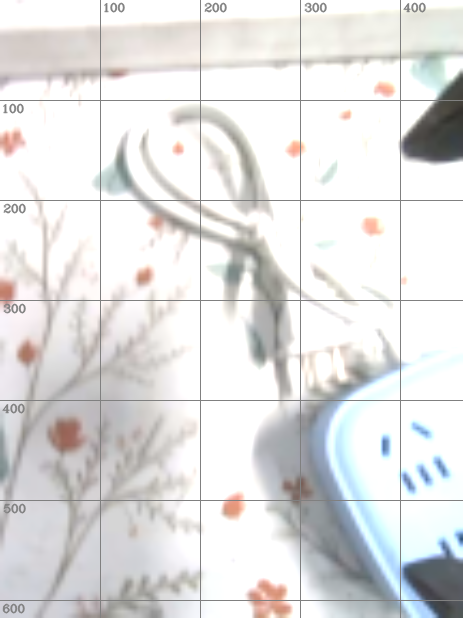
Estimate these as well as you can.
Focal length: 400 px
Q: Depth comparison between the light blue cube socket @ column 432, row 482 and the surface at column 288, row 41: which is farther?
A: the surface at column 288, row 41
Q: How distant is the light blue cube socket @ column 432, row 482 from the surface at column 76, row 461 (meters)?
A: 0.134 m
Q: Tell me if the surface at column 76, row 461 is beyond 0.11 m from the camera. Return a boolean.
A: true
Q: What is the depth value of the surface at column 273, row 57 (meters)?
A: 0.228 m
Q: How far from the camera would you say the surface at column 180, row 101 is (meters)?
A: 0.223 m
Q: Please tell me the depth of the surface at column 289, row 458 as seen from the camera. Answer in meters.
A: 0.171 m
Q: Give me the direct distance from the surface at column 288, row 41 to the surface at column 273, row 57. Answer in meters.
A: 0.011 m
